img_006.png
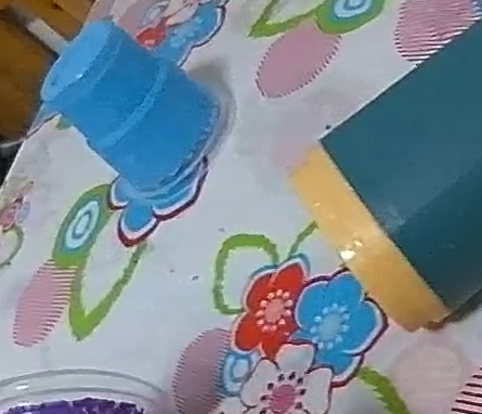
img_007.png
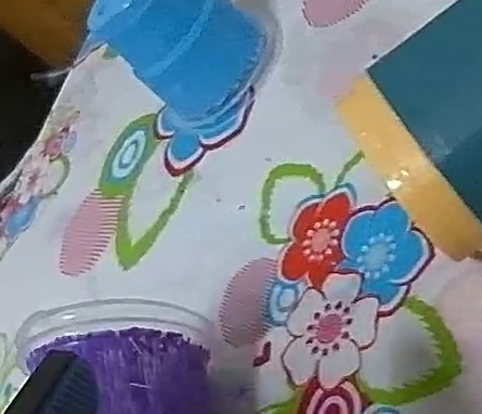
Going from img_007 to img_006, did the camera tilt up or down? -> up
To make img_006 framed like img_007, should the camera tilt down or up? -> down
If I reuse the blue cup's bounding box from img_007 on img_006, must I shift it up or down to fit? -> down
